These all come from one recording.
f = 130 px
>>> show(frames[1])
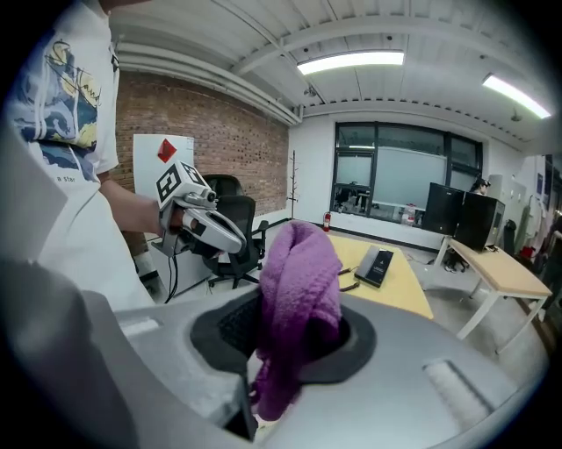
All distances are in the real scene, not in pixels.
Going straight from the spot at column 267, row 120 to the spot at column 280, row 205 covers 1.87 m.
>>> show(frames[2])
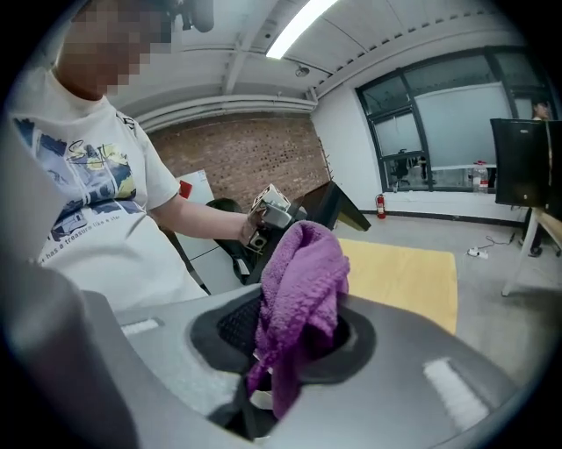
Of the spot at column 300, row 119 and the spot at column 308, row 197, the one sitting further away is the spot at column 300, row 119.
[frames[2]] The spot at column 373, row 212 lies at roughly 2.34 m from the camera.
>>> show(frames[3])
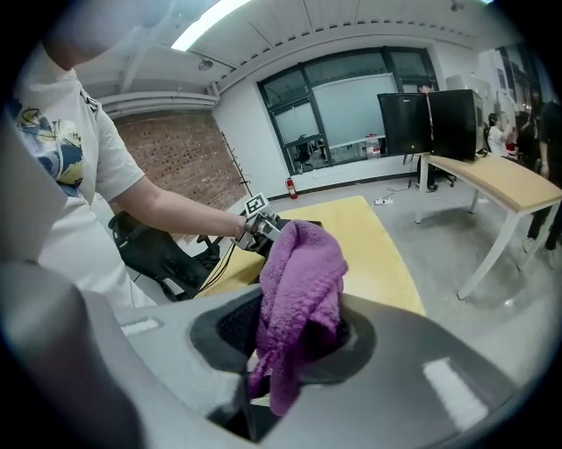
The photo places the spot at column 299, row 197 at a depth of 2.65 m.
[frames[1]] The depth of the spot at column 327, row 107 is 2.16 m.
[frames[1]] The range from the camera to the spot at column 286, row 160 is 3.00 m.
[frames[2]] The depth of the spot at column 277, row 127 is 2.10 m.
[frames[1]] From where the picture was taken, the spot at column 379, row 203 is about 2.48 m away.
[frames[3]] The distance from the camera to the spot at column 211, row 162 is 2.15 m.
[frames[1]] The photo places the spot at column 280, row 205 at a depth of 3.18 m.
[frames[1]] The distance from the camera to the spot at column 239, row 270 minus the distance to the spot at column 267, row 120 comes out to -1.28 m.
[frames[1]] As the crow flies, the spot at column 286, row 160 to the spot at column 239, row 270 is 2.80 m.
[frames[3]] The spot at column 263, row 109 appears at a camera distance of 2.02 m.
